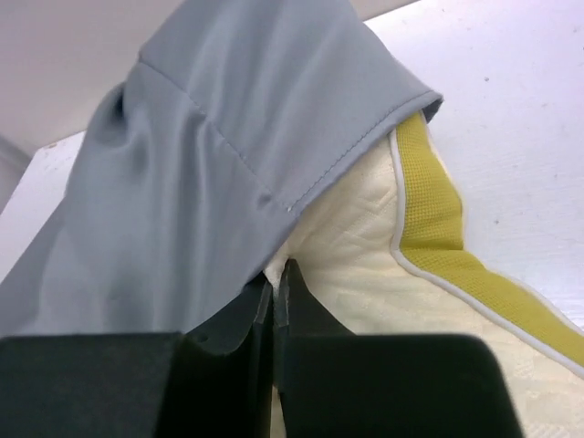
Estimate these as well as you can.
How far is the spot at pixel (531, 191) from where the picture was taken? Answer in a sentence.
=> In this image, the depth of the spot at pixel (531, 191) is roughly 0.275 m.
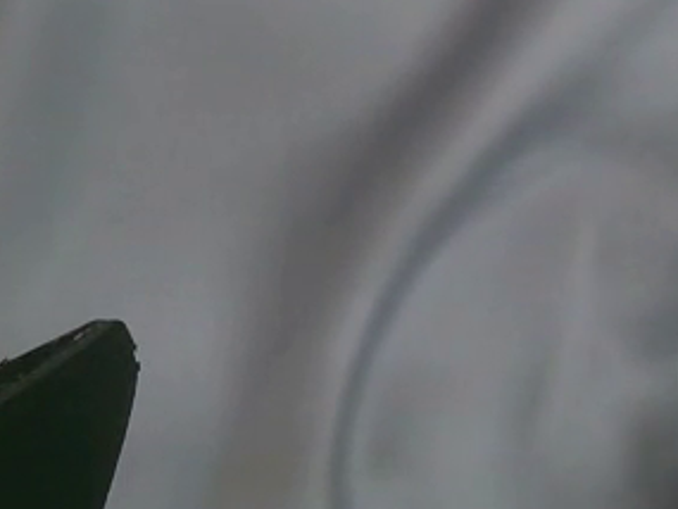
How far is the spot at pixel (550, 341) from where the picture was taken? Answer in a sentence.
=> In this image, the depth of the spot at pixel (550, 341) is roughly 0.247 m.
